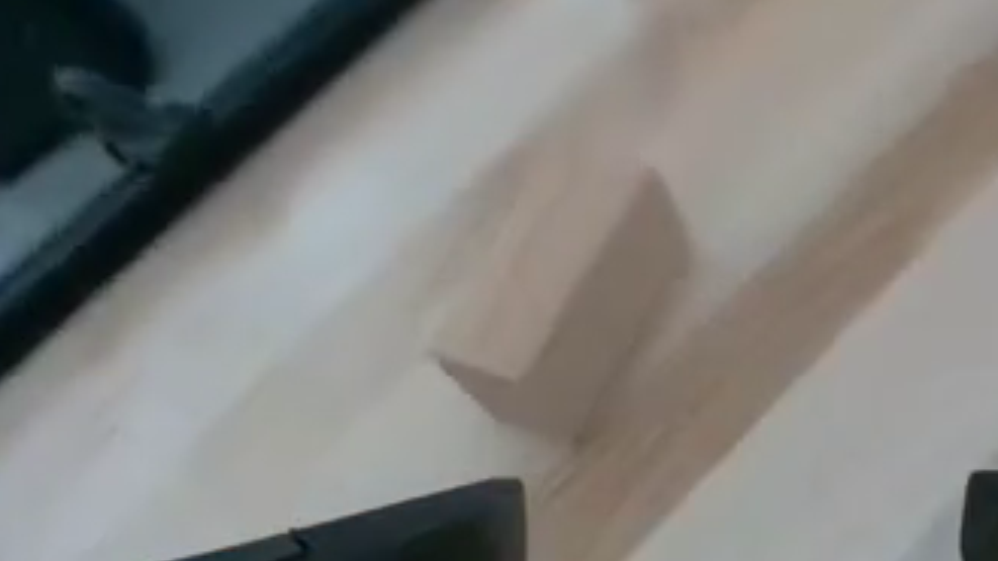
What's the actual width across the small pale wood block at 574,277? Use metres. 0.041 m
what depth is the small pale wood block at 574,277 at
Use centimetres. 22.5 cm
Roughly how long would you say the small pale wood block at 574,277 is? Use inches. 2.7 in
